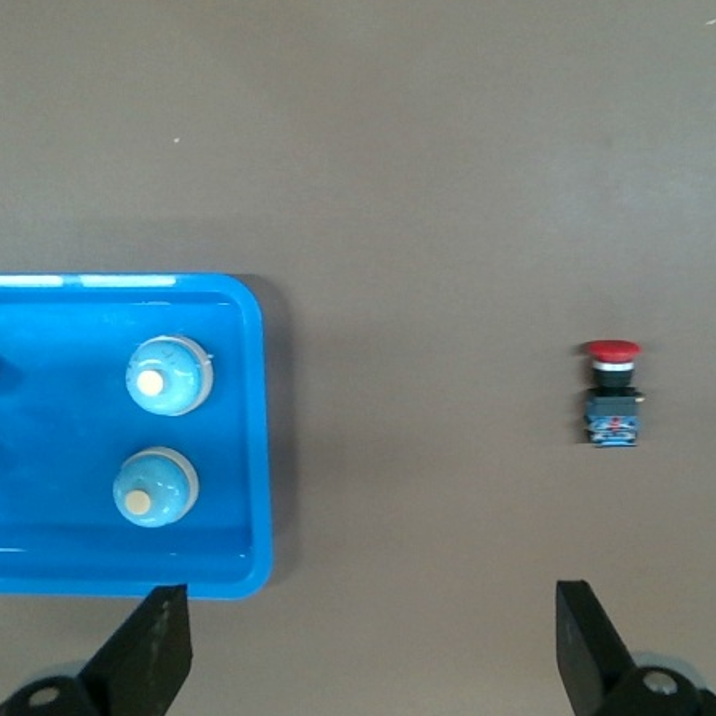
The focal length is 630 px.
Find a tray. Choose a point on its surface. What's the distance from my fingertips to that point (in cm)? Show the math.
Where the fingertips would meet: at (372, 594), depth: about 16.4 cm
Tray: at (89, 428), depth: about 51.7 cm
Ahead = object depth - fingertip depth = 51.7 - 16.4 = 35.3 cm
Right of the fingertips: about -25.9 cm
Down from the fingertips: about -0.9 cm
Straight-line distance = sqrt(ahead^2 + right^2 + down^2) = sqrt(35.3^2 + (-25.9)^2 + (-0.9)^2) = 43.8 cm
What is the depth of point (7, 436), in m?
0.522
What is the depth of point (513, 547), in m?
0.514
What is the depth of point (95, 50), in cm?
47.1
